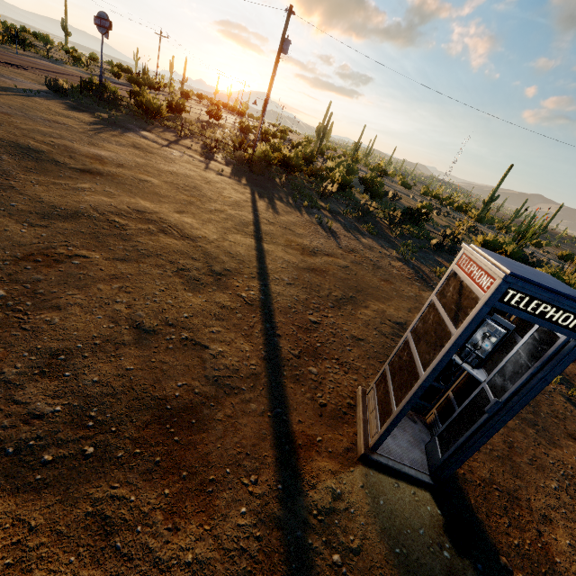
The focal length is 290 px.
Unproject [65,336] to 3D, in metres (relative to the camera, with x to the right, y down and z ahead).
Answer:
(-2.79, 0.60, 3.61)

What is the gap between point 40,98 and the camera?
45.3ft

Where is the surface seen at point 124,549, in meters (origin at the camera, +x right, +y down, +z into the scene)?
(-1.27, 2.03, 2.23)

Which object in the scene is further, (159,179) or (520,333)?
(159,179)

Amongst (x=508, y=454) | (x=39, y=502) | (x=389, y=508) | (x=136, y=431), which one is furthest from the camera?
(x=508, y=454)

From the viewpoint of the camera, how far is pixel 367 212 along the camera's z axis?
17188 mm

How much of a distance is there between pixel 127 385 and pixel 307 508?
239cm

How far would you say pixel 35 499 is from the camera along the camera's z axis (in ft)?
7.57

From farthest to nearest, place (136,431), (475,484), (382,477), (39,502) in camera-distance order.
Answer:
(475,484)
(382,477)
(136,431)
(39,502)

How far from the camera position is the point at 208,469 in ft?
9.59

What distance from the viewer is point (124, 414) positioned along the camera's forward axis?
310 cm

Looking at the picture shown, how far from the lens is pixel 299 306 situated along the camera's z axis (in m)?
6.21

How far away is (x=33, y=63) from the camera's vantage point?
23.5 metres

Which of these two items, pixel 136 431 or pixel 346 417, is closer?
pixel 136 431

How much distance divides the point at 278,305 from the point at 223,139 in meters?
24.4

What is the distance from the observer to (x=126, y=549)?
2236 mm

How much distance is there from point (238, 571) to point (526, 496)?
411 cm

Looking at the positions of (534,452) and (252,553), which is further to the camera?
(534,452)

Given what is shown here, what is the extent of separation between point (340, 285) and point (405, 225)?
47.9 ft

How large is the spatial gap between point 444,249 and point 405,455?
15.5 m

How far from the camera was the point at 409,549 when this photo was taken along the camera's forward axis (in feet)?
9.59

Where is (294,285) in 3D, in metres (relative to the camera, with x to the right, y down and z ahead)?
(0.16, -0.05, 6.96)

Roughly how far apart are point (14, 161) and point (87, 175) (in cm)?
151
